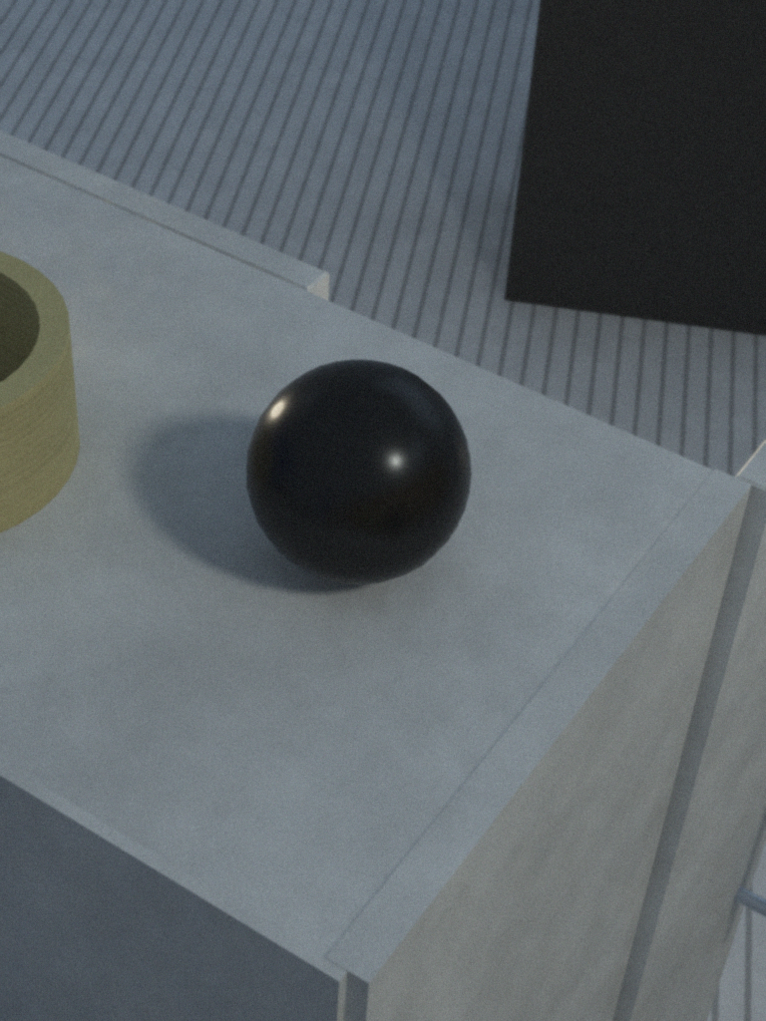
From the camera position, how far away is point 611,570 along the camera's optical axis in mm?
555

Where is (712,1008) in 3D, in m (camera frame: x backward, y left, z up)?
(-1.928, -0.354, -0.535)

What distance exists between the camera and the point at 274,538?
0.52 metres

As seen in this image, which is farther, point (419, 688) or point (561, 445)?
point (561, 445)

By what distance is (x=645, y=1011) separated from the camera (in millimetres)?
836

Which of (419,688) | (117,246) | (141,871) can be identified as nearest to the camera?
(141,871)

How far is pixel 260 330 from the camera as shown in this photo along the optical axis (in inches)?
24.95

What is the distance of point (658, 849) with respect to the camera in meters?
0.72

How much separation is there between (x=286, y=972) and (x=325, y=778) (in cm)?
5.6

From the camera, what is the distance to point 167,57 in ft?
10.92

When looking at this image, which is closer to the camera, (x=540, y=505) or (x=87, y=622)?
(x=87, y=622)

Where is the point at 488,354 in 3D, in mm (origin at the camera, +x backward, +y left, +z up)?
(-2732, -160, 237)

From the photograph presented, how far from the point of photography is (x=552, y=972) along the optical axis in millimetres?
642

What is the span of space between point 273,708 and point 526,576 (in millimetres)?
93

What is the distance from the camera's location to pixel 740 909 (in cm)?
98.0

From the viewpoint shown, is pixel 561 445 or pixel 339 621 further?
pixel 561 445

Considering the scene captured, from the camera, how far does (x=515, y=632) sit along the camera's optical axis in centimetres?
53.4

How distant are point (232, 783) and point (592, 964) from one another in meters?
0.27

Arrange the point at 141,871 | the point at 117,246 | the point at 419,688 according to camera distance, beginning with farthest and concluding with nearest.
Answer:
the point at 117,246
the point at 419,688
the point at 141,871

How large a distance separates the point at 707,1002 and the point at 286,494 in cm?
63.7

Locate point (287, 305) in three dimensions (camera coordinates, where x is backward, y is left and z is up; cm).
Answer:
(-64.5, 3.4, 7.4)

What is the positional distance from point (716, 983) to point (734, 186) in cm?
179.0

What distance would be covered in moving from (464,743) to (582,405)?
2.18 metres
